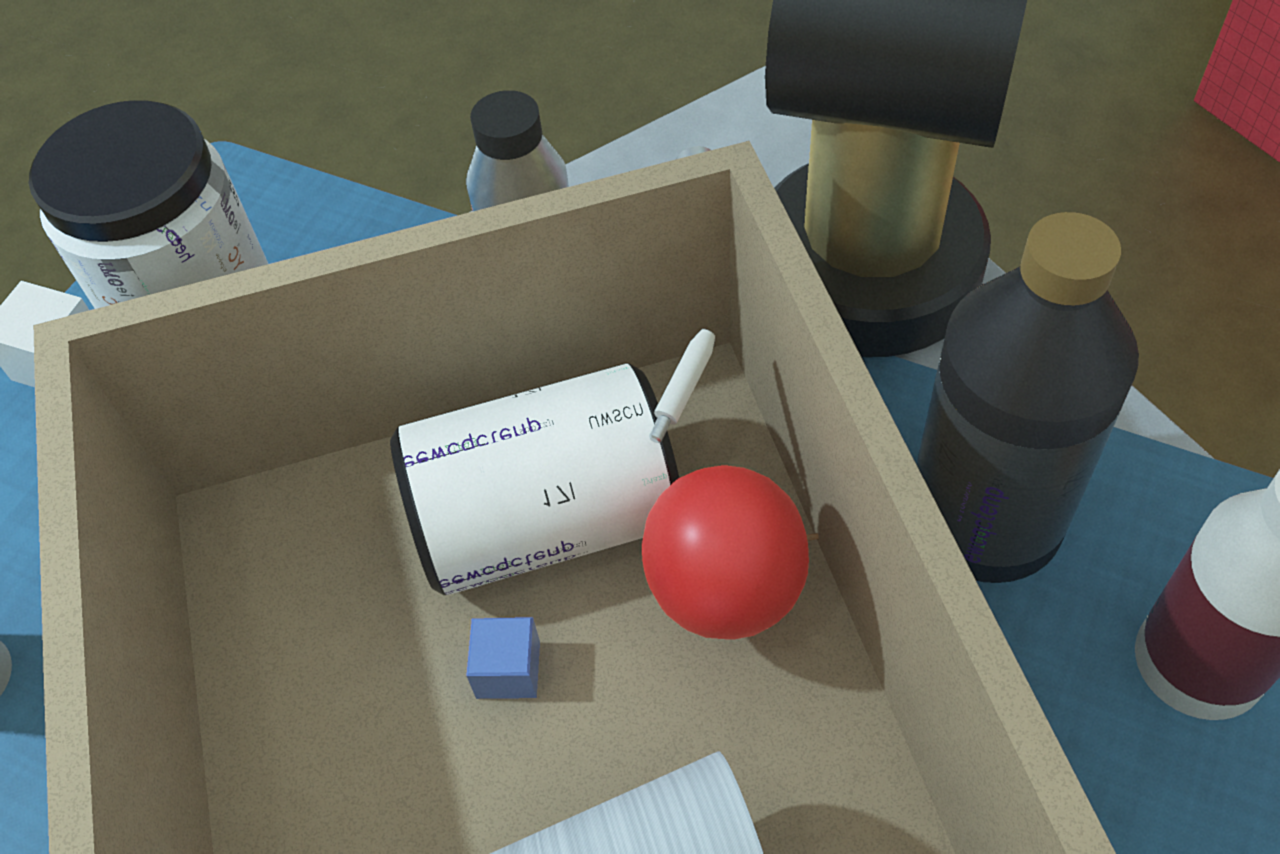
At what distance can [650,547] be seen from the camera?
48.7 centimetres

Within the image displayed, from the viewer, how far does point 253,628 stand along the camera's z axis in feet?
1.81

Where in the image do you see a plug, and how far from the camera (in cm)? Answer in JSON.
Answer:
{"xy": [682, 384], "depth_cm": 51.1}

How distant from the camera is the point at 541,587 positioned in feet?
1.82

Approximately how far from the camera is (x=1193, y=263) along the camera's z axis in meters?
1.69

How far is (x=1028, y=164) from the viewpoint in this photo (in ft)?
5.93

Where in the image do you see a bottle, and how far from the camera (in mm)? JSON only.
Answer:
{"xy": [1028, 398], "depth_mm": 443}

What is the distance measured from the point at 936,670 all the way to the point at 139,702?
286mm

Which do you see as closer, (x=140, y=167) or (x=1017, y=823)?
(x=1017, y=823)

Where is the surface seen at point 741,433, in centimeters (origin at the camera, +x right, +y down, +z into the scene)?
(4.8, 0.3, 59.3)

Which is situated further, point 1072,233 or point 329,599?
point 329,599

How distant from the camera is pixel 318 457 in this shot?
59.9cm

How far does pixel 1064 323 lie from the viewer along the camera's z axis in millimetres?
429

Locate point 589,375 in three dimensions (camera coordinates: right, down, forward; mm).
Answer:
(-21, -22, 537)

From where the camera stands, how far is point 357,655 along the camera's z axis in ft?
1.77

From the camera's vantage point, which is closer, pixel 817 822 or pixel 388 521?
pixel 817 822

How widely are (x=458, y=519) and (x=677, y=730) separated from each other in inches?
4.85

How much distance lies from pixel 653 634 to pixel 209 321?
0.733 feet

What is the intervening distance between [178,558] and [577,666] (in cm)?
18.8
